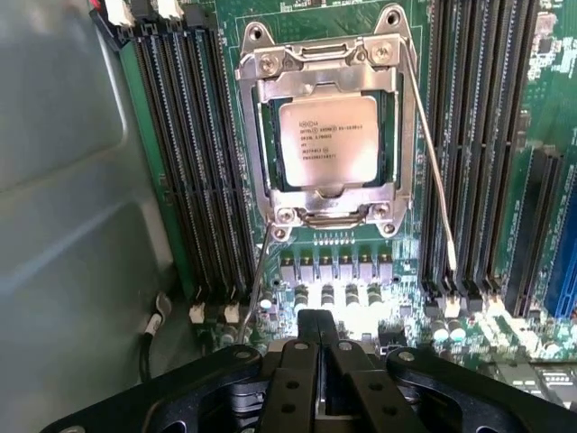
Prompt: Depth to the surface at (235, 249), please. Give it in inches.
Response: Somewhere near 7.6 inches.

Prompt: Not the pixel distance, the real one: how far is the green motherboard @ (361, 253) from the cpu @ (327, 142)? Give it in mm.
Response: roughly 64 millimetres

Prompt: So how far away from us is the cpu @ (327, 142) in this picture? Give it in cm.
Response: Looks like 15.7 centimetres.

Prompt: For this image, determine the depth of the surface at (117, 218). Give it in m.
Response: Close to 0.158 metres.

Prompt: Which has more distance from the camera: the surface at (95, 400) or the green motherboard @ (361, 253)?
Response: Probably the green motherboard @ (361, 253).

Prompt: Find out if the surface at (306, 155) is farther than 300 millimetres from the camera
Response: no

